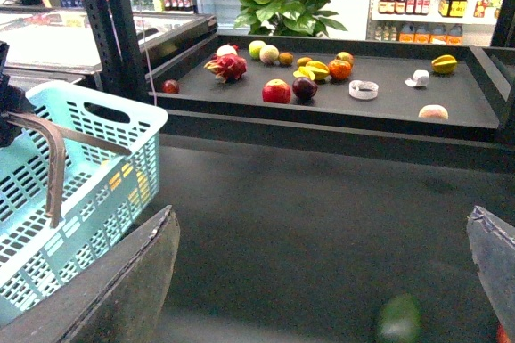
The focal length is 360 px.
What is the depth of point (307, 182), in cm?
81.0
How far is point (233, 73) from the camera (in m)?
1.32
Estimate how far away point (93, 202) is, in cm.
48.0
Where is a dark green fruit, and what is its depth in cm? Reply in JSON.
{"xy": [398, 320], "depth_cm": 47.7}
